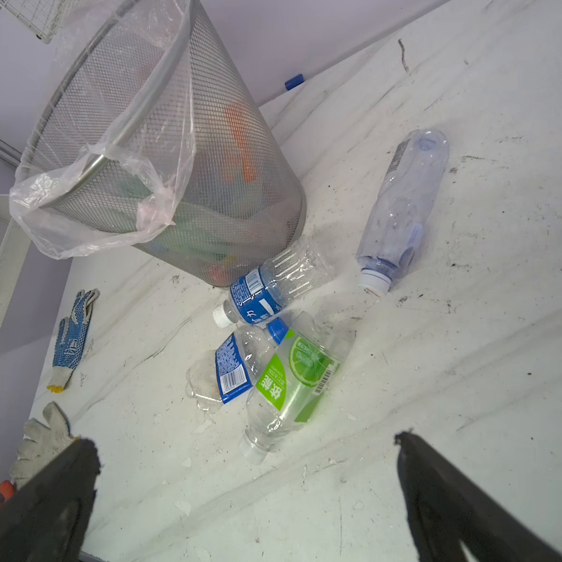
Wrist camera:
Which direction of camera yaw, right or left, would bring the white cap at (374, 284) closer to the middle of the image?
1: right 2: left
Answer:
1
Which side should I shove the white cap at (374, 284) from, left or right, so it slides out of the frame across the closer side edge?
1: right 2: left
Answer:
2
